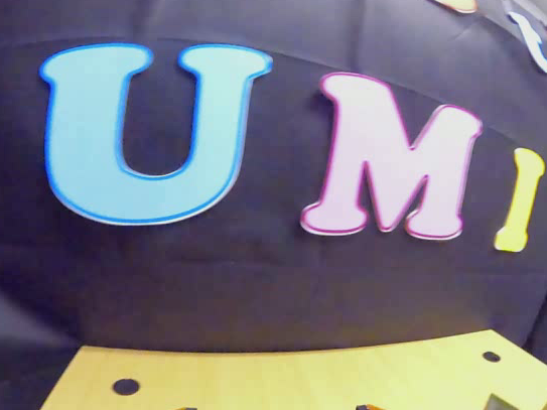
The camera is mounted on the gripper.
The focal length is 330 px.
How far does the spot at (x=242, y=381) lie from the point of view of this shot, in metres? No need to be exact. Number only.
0.51
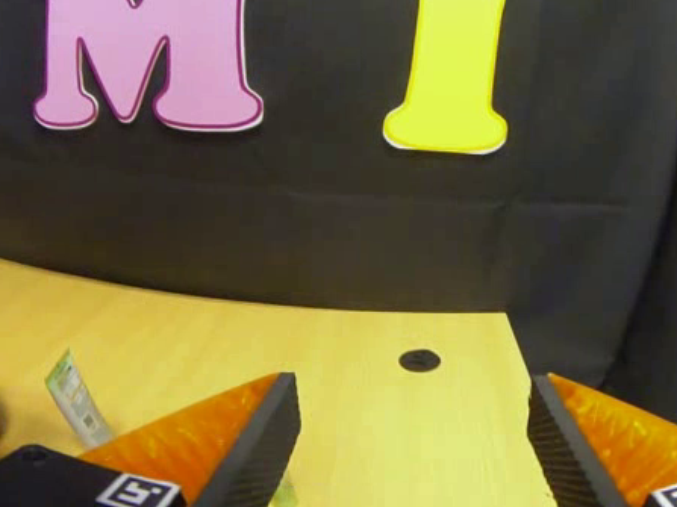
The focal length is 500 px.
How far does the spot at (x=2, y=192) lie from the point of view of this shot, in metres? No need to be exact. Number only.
0.68
